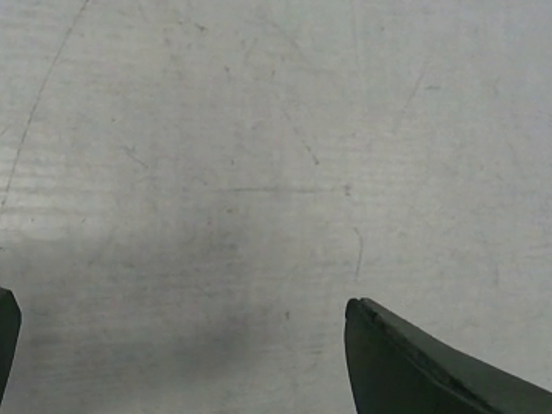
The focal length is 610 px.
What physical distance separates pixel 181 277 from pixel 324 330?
0.195ft

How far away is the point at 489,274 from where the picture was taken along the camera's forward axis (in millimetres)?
267

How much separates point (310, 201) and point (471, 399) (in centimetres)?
14.9

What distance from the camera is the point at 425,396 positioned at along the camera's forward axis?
0.099 metres

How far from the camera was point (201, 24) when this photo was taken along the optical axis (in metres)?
0.219

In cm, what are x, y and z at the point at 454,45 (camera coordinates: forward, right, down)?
(26.8, 7.3, -6.6)

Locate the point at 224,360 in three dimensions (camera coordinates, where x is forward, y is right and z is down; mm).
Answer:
(213, -18, 54)

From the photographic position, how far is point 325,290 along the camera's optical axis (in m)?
0.232

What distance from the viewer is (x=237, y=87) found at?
223 mm

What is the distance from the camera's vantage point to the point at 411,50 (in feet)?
0.846

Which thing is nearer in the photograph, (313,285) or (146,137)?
(146,137)

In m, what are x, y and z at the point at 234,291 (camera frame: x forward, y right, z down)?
(0.216, -0.015, 0.030)

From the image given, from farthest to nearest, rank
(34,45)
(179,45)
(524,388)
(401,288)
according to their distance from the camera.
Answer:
(401,288) > (179,45) > (34,45) > (524,388)

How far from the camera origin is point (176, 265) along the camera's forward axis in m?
0.208

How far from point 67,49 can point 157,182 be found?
53mm

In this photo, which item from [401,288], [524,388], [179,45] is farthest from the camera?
[401,288]

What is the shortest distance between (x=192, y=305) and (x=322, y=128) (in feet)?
0.274

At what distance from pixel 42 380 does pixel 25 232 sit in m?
0.048

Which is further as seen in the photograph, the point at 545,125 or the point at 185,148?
the point at 545,125

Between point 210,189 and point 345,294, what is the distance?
0.067 meters

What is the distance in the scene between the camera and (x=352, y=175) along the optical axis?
24.1cm

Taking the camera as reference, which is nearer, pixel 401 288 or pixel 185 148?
pixel 185 148

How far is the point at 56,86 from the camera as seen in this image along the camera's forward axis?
0.195 metres
